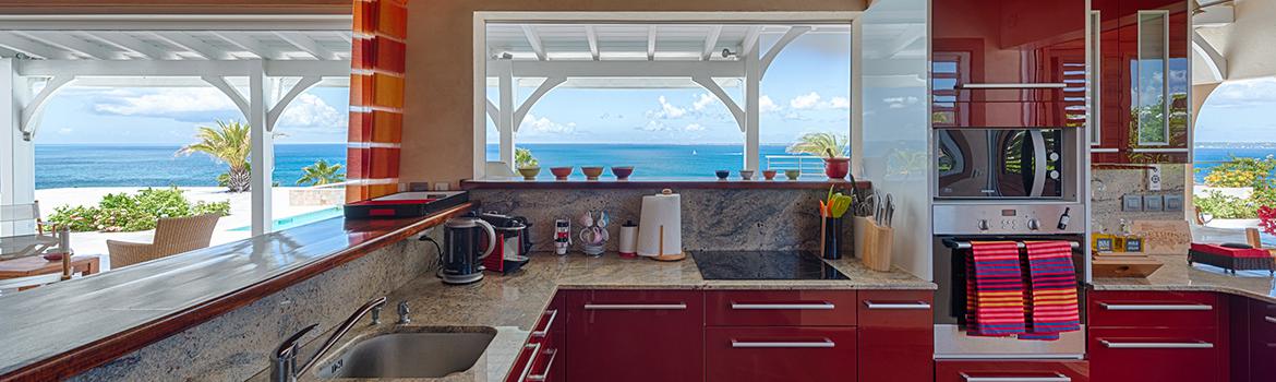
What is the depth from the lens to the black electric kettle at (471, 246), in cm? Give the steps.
Edges: (468, 216), (468, 284)
Physical size across the line of sight ≈ 23.4 cm
Size in the image = 284 − 216 = 68 px
Focal length ≈ 580 px
Distance from the camera = focal length × physical size ÷ size in the image = 580 × 23.4 ÷ 68 = 199.6 cm
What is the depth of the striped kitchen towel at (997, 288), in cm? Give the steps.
Edges: (994, 241), (999, 336)
Physical size across the line of sight ≈ 31.7 cm
Size in the image = √((999 − 994)² + (336 − 241)²) = 95 px
Distance from the camera = focal length × physical size ÷ size in the image = 580 × 31.7 ÷ 95 = 193.5 cm
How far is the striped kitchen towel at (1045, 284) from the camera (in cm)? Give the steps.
Edges: (1049, 240), (1049, 339)
Physical size across the line of sight ≈ 33.2 cm
Size in the image = 339 − 240 = 99 px
Distance from the camera = focal length × physical size ÷ size in the image = 580 × 33.2 ÷ 99 = 194.5 cm
